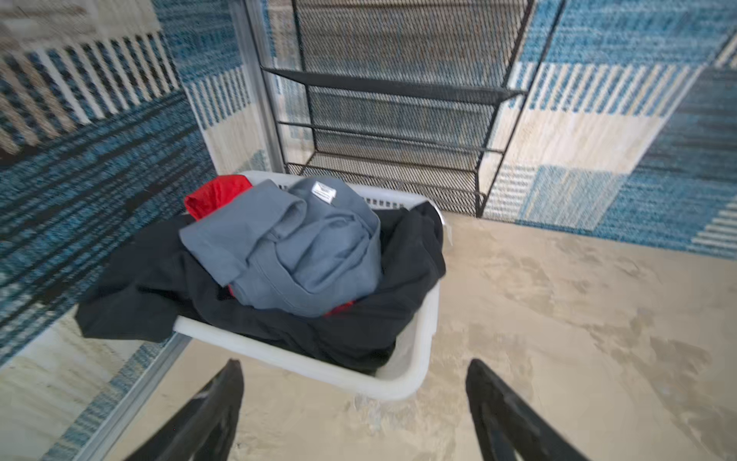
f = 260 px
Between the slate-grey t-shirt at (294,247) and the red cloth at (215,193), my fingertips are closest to the slate-grey t-shirt.
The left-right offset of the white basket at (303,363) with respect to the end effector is 42 mm to the left.
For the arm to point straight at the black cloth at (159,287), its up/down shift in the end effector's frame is 75 mm down.
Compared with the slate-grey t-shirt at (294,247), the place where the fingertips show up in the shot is lower.
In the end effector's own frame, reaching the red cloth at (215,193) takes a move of 205 mm to the left, 48 mm down and 306 mm forward.
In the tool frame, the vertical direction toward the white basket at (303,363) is down.
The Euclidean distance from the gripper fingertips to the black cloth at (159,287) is 241 mm.
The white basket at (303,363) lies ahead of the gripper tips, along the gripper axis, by 84 mm.
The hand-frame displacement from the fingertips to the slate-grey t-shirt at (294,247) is 62 mm to the left, 56 mm down and 174 mm forward.
